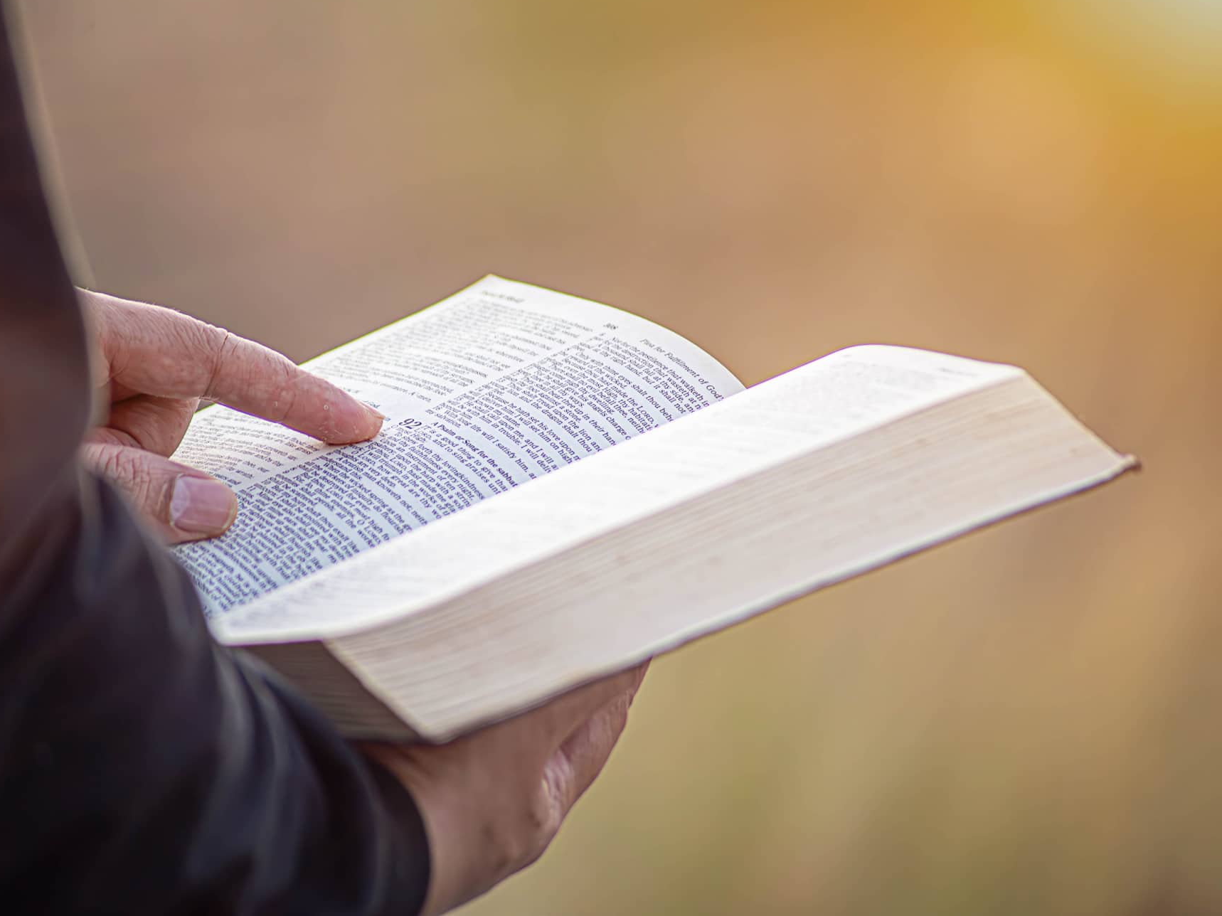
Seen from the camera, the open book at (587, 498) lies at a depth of 18 in.
